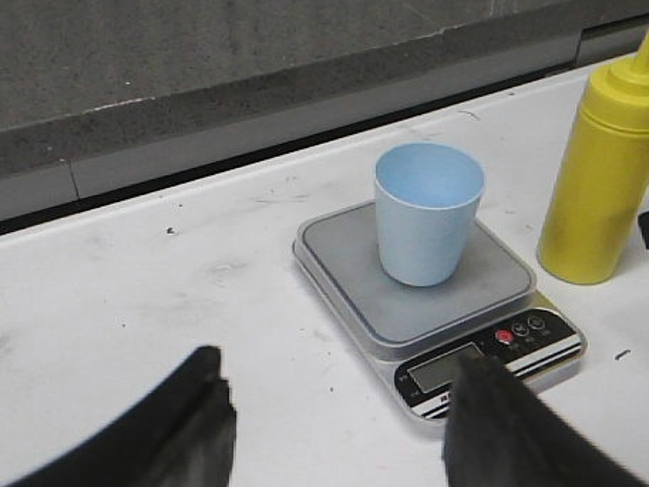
Tell me how far it is between pixel [417, 194] and pixel [632, 237]. Use centimeters.
Answer:
22.4cm
Tell me how far it is between pixel [347, 375] and pixel [265, 326]. Use centimeters.
Answer:
7.6cm
Tell me how far it is between pixel [498, 333] and pixel [33, 6]. Use centimeters.
Answer:
56.7cm
I need to know: is pixel [33, 6] nearer the camera than pixel [347, 375] is? (Y/N)
Answer:
N
